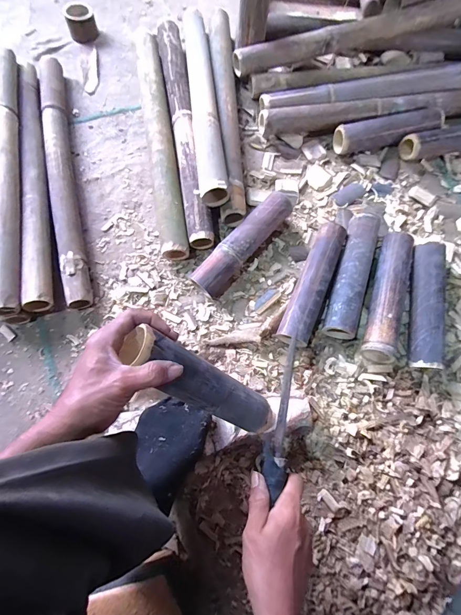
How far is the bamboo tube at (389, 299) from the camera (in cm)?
62.7
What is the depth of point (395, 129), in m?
0.732
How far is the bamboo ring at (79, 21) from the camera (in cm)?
86.5
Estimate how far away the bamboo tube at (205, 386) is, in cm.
43.3
